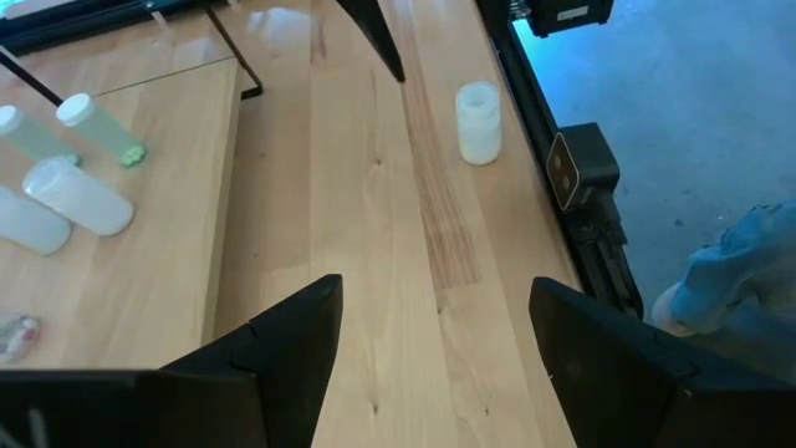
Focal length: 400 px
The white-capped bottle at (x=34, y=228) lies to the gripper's left.
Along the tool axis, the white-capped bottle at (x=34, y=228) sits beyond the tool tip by 184 millimetres.
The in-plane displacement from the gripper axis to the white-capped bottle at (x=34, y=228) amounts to 288 millimetres to the left and 47 millimetres down.
